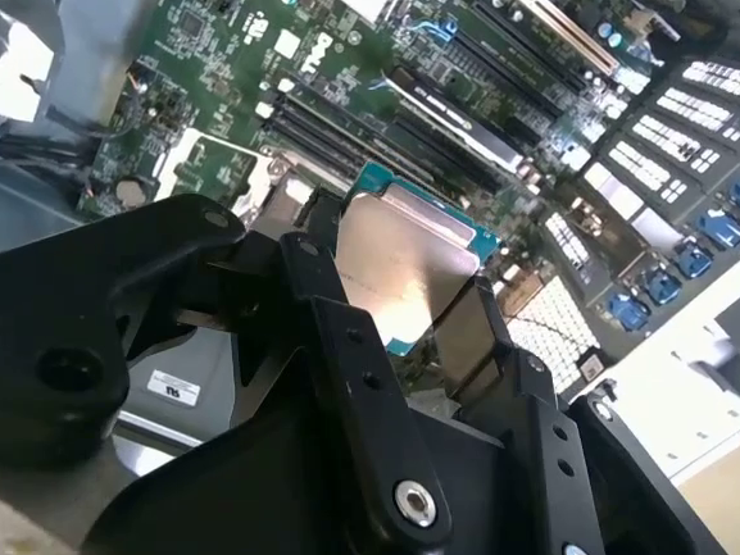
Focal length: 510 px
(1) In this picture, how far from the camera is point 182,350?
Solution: That's 13.4 inches.
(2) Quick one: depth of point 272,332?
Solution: About 4.0 inches from the camera.
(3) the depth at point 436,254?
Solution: 5.6 inches, roughly.
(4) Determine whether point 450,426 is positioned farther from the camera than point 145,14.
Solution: No
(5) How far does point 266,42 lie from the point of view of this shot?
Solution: The depth is 12.3 inches.
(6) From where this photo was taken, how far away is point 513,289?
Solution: Roughly 15.2 inches from the viewpoint.
